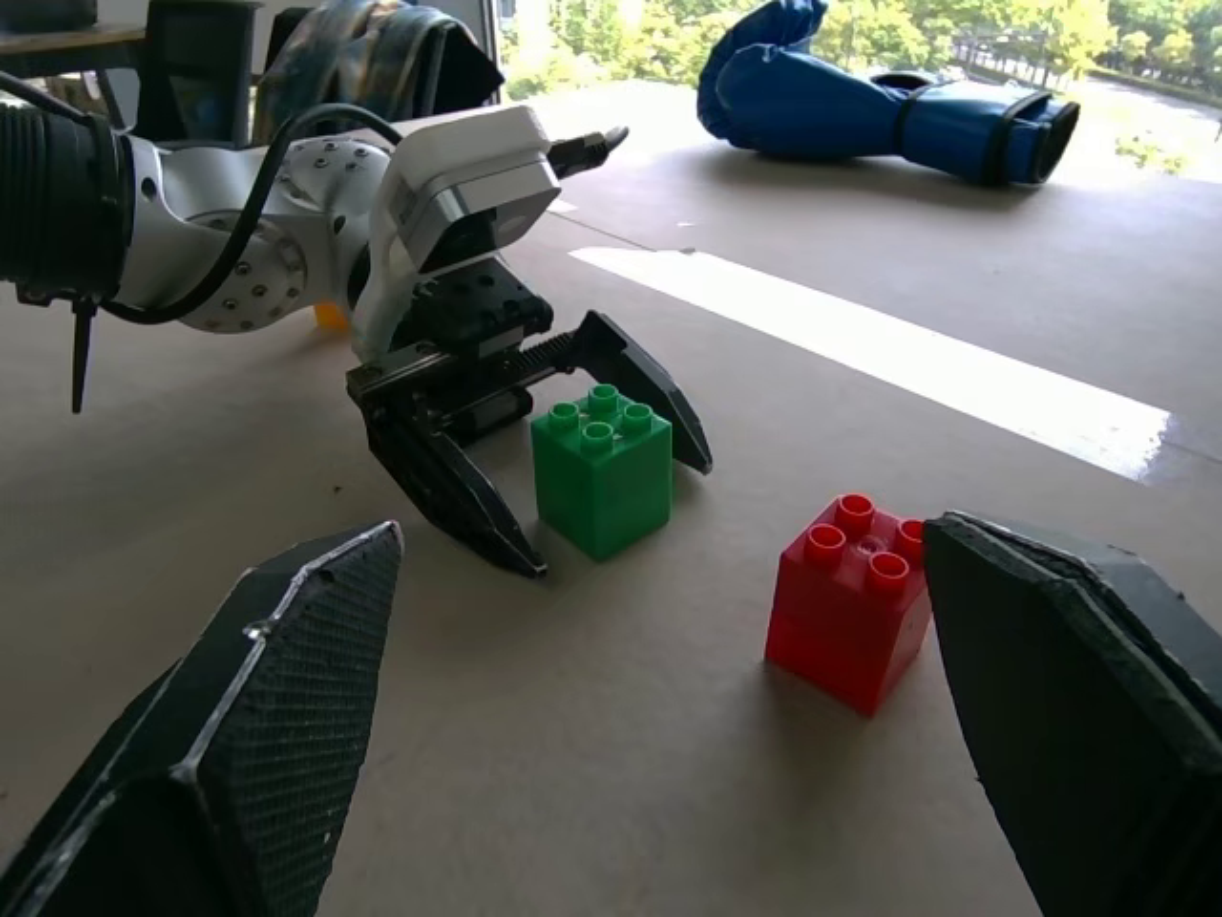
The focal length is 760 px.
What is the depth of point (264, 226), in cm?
28.0
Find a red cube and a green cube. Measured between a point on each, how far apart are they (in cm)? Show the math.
Red cube: at (846, 600), depth ~ 17.6 cm
Green cube: at (602, 470), depth ~ 21.6 cm
Offset across the image ~ 6.4 cm
Depth offset = 21.6 - 17.6 = 4.0 cm
Total distance = sqrt(offset across the image**2 + depth offset**2) = sqrt(6.4**2 + 4.0**2) = 7.5 cm
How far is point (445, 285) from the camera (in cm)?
25.9
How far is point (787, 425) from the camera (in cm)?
29.0
